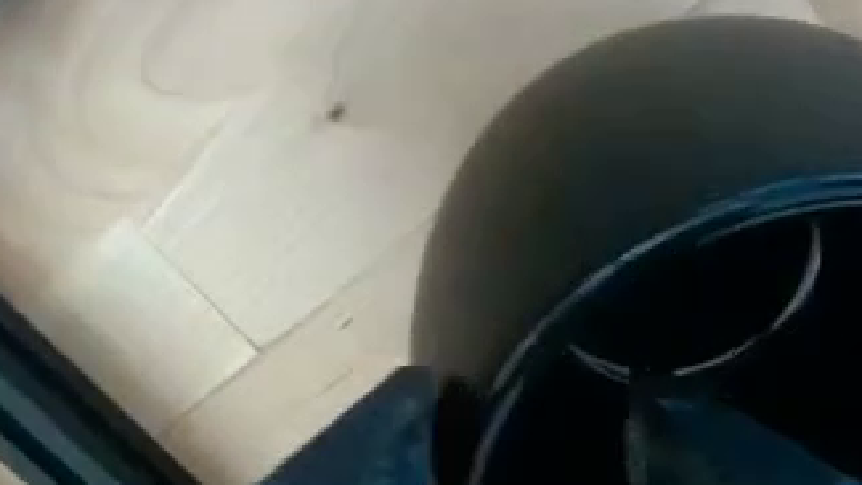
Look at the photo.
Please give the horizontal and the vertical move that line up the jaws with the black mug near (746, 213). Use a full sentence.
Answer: The end effector points straight at the black mug after shifting 1.7 cm to the right and 3.2 cm up.
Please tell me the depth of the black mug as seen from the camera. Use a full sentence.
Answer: The distance from the camera to the black mug is 7.5 cm.
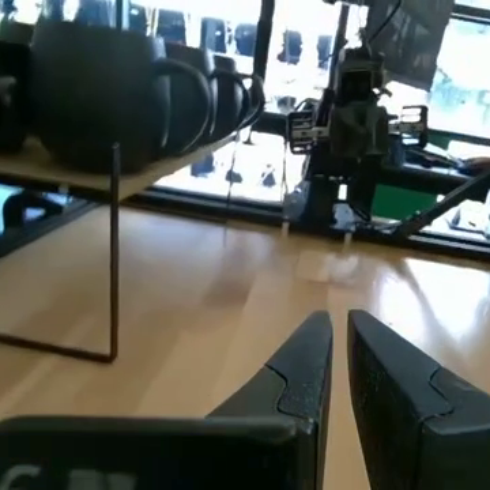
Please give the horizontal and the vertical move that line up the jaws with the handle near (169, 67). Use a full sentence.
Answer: The end effector points straight at the handle near (169, 67) after shifting 10.7 cm to the left and 7.2 cm up.
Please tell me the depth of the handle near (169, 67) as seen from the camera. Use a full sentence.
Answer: The distance from the camera to the handle near (169, 67) is 33.4 cm.
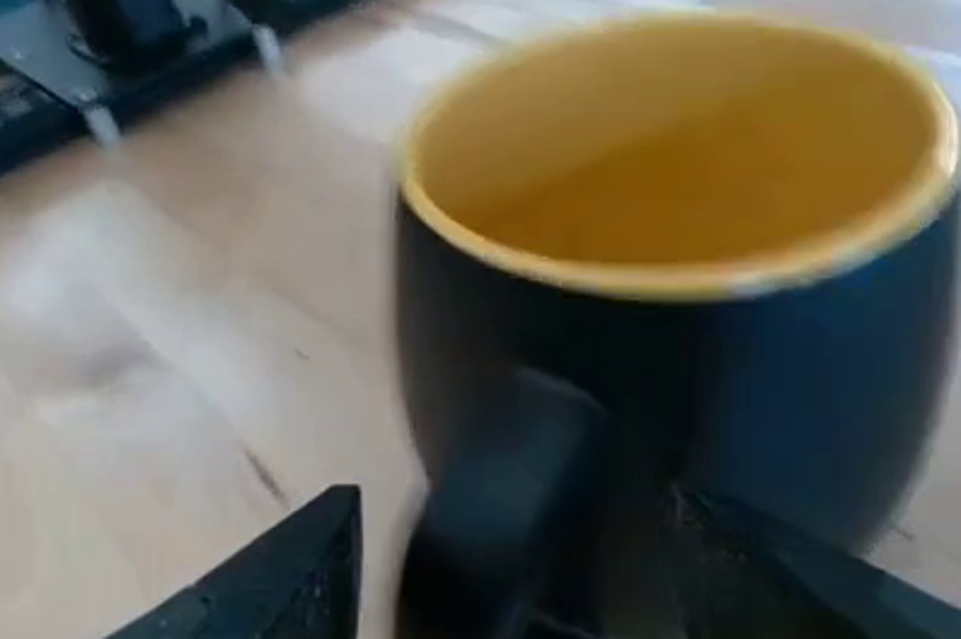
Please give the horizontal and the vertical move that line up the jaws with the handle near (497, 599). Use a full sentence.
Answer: The end effector points straight at the handle near (497, 599) after shifting 0.4 cm to the left and 0.5 cm down.
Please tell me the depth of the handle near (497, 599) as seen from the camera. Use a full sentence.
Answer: The distance from the camera to the handle near (497, 599) is 10.1 cm.
